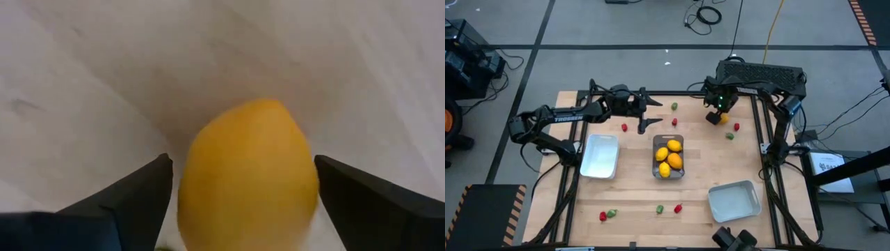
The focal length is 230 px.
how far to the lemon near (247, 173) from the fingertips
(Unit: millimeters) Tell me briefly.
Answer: 35 millimetres.
